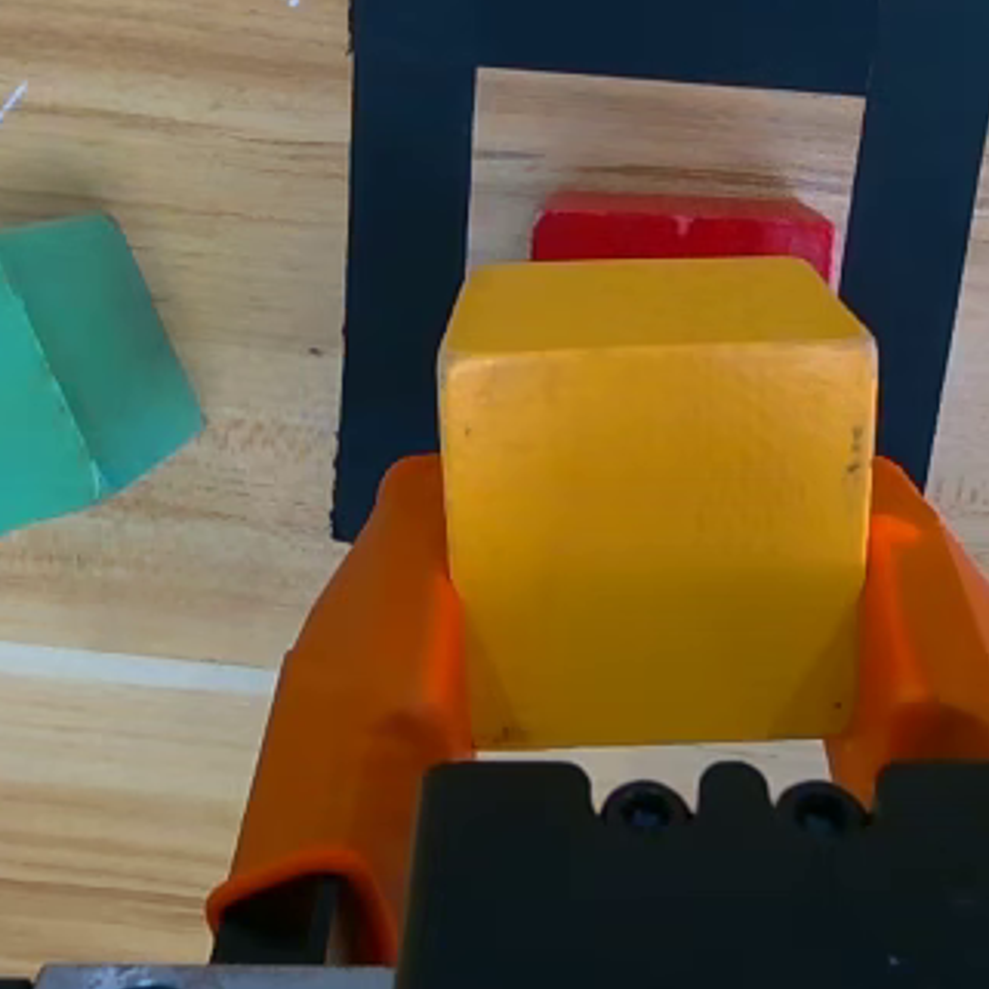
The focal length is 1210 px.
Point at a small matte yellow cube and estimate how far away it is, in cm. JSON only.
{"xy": [660, 423], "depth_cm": 10.8}
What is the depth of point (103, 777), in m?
0.229
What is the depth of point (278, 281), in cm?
20.3
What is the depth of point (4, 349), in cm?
16.6
